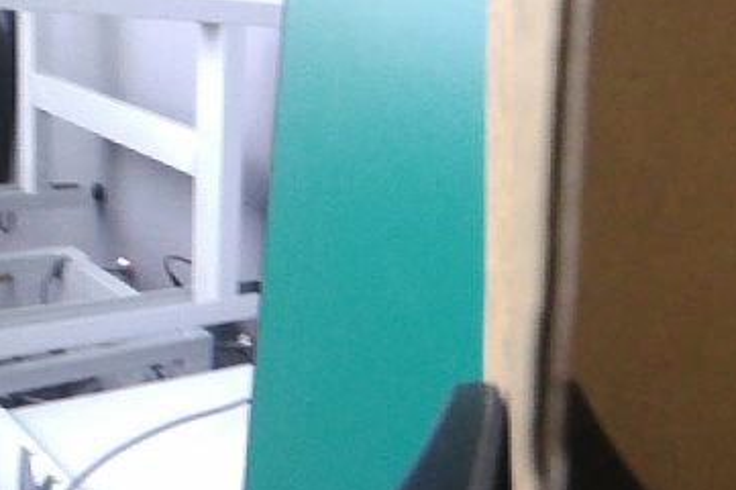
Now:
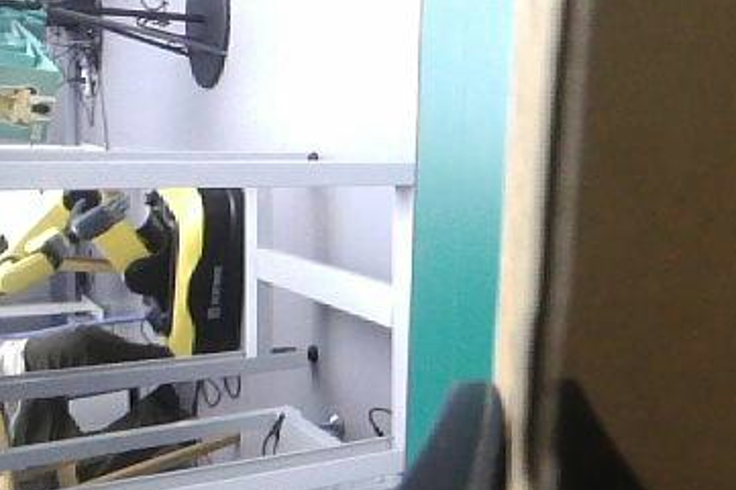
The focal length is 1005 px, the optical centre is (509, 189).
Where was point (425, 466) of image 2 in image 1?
on the gripper
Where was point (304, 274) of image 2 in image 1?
[90, 107]
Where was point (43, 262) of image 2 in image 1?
out of view
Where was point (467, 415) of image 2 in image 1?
on the gripper
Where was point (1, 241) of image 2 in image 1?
out of view
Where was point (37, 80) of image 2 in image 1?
out of view
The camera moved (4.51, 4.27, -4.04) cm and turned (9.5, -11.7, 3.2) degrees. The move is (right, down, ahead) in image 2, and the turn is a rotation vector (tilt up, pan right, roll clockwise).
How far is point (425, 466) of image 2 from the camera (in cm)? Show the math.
Same point in image 1: it moves with the camera, so can't triangulate
Depth by eye ~ 9.5 cm
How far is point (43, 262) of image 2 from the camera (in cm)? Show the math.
Same point in image 1: out of view, so can't triangulate
Depth by eye ~ 332.0 cm
